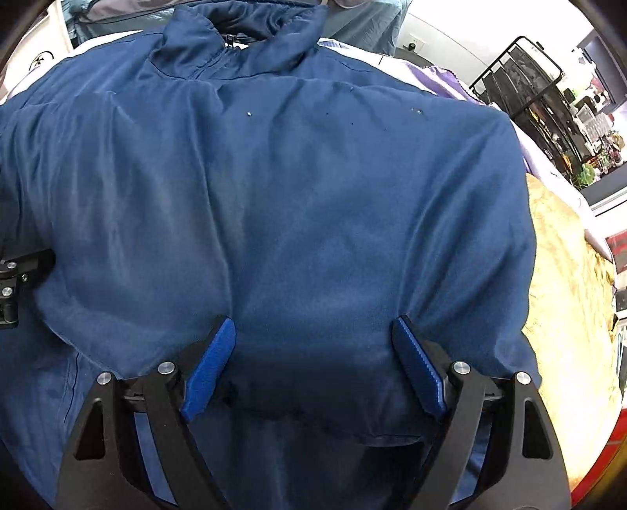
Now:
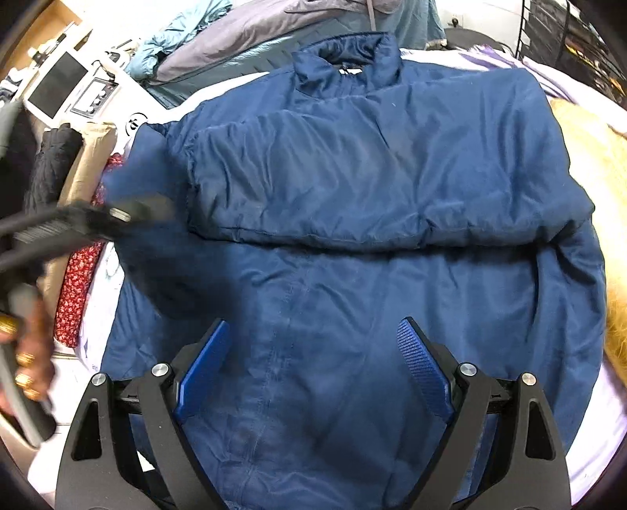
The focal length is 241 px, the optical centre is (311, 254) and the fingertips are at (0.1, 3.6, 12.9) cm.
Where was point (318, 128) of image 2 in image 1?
[117, 136]
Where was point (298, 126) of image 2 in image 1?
[95, 126]
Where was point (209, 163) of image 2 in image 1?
[3, 172]
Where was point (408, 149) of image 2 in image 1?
[240, 217]
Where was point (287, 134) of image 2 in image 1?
[79, 139]
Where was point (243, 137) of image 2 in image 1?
[44, 136]
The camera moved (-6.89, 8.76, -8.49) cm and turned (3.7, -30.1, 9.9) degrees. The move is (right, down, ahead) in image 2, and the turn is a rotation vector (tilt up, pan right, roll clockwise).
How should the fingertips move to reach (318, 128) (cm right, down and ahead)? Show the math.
Same point in image 1: (117, 136)
Lens distortion: large, but it has little effect on this depth
Without the rotation = (117, 136) rotated by (-3.7, 30.1, -9.9) degrees = (264, 195)
Shift in y = 195 - 128 = 67 px
Pixels from centre = 195 - 254 = -59 px
Depth = (focal length * move down - pixels from centre * move ahead) / shift = (241 * 8.76 - (-59) * (-8.49)) / 67 = (2111.16 - 500.91) / 67 = 1610.25 / 67 = 24.0 cm
Right of the camera ~ 0.8 cm
Down from the camera ~ -13.8 cm
From the fingertips = (right, down, depth) - fingertips = (0.8, -13.8, 24.0) - (0.1, 3.6, 12.9) = (0.7, -17.4, 11.1) cm
Would the fingertips close on that exact spot? no
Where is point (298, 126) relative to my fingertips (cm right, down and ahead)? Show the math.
Same point in image 1: (95, 126)
Lens distortion: large, but it has little effect on this depth
Without the rotation = (95, 126) rotated by (-3.7, 30.1, -9.9) degrees = (251, 193)
Shift in y = 193 - 126 = 67 px
Pixels from centre = 193 - 254 = -61 px
Depth = (focal length * move down - pixels from centre * move ahead) / shift = (241 * 8.76 - (-61) * (-8.49)) / 67 = (2111.16 - 517.89) / 67 = 1593.27 / 67 = 23.8 cm
Right of the camera ~ -1.5 cm
Down from the camera ~ -14.0 cm
From the fingertips = (right, down, depth) - fingertips = (-1.5, -14.0, 23.8) - (0.1, 3.6, 12.9) = (-1.6, -17.6, 10.9) cm
Would the fingertips close on that exact spot? no
